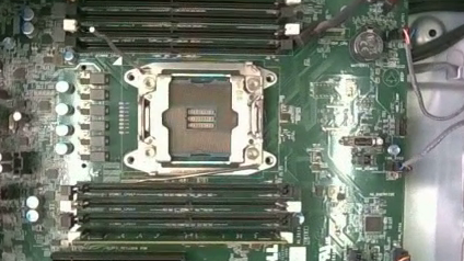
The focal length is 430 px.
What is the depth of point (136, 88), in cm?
29.4
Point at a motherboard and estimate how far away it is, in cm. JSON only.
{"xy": [182, 151], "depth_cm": 29.4}
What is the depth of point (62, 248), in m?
0.296
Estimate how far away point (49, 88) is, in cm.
29.2
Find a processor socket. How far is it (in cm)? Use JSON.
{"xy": [200, 109], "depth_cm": 29.3}
